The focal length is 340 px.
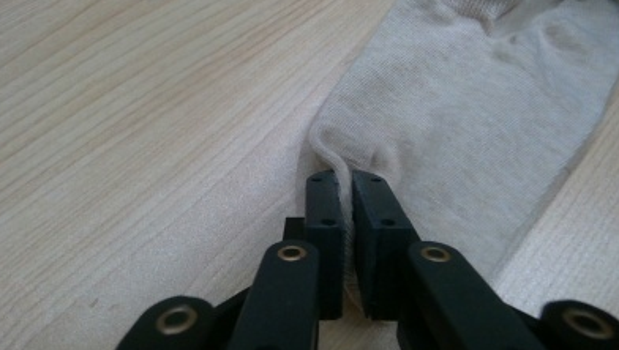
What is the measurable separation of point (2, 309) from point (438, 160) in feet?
0.478

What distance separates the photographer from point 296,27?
157 millimetres

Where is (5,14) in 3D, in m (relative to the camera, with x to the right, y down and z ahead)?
(-0.143, -0.075, 0.162)

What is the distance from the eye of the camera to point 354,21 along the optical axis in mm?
158

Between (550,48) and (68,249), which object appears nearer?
(68,249)

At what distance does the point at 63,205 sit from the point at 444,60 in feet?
0.500

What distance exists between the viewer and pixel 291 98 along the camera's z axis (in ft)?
0.460

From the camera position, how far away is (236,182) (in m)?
0.125

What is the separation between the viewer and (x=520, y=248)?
0.350 ft

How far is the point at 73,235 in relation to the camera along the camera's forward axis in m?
0.117

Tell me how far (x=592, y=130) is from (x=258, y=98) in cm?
12.7

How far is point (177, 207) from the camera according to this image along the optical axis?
12.1 cm

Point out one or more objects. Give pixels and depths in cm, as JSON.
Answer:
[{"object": "sock", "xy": [480, 109], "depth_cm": 12.1}]

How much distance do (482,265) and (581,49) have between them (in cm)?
10.4

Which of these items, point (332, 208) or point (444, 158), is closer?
point (332, 208)

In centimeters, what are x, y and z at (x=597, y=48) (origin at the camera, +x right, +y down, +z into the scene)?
(11.6, -5.1, 13.7)

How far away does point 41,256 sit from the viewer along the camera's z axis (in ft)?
0.372
